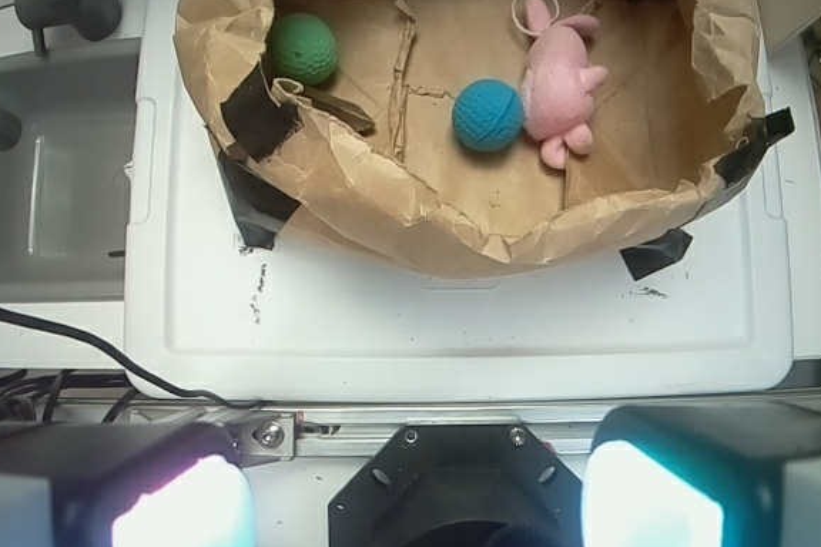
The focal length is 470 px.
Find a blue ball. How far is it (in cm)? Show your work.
Position in the image: (488, 114)
Edge pixels: (488, 79), (488, 153)
Span in the image = 153 - 79 = 74 px
True span ≈ 4.1 cm
Depth = focal length · true span / span in the image = 470 · 4.1 / 74 = 26.0 cm
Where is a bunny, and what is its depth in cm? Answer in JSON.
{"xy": [562, 80], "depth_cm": 25.3}
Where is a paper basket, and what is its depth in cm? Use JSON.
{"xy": [435, 215], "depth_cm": 15.6}
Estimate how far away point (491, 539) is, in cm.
19.0
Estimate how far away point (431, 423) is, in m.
0.27
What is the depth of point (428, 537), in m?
0.19
